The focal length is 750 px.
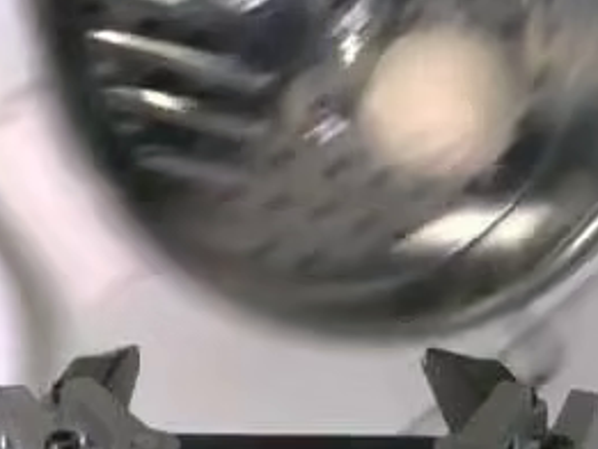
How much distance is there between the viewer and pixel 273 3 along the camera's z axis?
365 mm

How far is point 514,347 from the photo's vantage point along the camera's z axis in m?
0.575

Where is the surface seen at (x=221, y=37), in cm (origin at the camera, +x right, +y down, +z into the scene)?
(-3.8, -9.1, 36.1)

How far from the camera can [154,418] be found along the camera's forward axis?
0.503m

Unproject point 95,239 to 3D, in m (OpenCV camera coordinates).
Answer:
(-0.132, 0.009, 0.478)

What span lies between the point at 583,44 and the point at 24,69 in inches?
12.79

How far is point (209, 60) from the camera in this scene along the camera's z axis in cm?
36.1

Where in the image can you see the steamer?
(172, 106)

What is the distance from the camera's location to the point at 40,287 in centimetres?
46.7

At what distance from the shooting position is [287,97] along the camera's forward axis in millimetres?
377

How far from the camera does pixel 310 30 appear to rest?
37.3cm

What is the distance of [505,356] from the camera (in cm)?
57.4
